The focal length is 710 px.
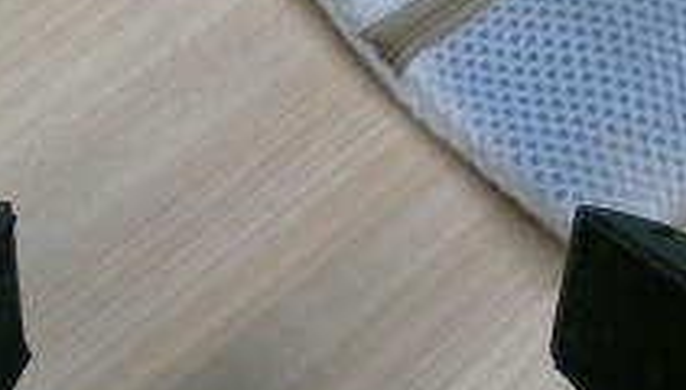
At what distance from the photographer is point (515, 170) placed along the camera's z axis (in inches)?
7.19

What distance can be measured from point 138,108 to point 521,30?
0.10 meters

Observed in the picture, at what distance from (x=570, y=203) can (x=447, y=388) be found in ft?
0.18

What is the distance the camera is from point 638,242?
93mm

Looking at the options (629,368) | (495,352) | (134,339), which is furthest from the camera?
(495,352)

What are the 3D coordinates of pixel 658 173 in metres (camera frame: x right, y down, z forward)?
(0.078, -0.005, 0.191)

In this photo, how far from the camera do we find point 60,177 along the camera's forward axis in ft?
0.52

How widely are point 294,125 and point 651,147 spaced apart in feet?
0.30

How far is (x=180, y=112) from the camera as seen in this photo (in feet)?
0.56

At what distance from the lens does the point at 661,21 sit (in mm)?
203

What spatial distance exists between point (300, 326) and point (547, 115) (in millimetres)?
83

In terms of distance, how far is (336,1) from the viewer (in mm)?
190

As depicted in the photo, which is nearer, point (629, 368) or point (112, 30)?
point (629, 368)

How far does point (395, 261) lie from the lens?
0.567 ft

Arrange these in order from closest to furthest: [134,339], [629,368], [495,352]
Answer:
[629,368]
[134,339]
[495,352]

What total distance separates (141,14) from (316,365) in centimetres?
9.8

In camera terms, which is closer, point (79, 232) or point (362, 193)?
point (79, 232)

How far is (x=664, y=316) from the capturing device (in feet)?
0.28

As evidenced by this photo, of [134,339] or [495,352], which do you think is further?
[495,352]

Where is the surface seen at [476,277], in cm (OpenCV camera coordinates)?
(3.2, 2.0, 17.7)

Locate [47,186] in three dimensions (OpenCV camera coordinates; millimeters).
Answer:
(-69, -2, 157)

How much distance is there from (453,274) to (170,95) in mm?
82

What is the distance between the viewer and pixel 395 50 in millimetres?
188
